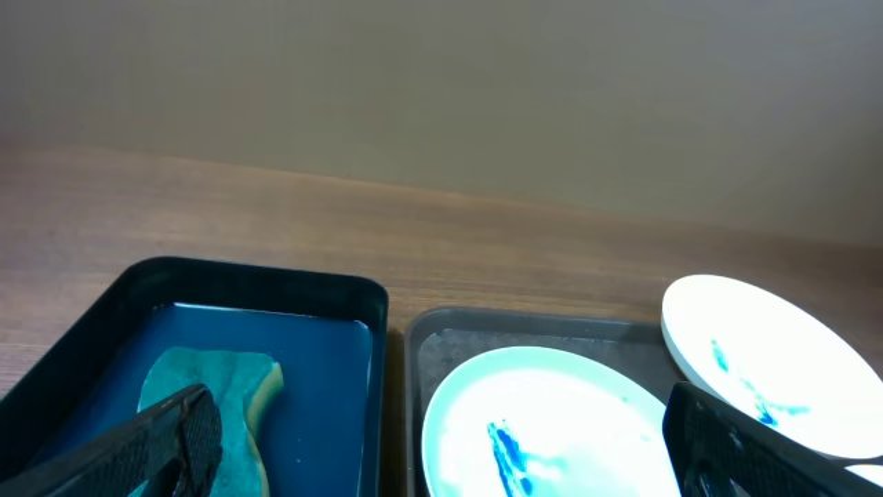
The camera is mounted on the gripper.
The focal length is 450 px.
In the image, the sideways direction away from the sponge at pixel <240, 374> for the gripper is right.
If the wet tray at pixel <451, 333> were picked up and set down at the sponge at pixel <240, 374>, it would have traveled across the image to the left.
Decreasing the gripper's distance from the plate at pixel <544, 425> requires a lateral move to the right.
The vertical direction in the picture that takes the plate at pixel <544, 425> to the wet tray at pixel <451, 333> is up.
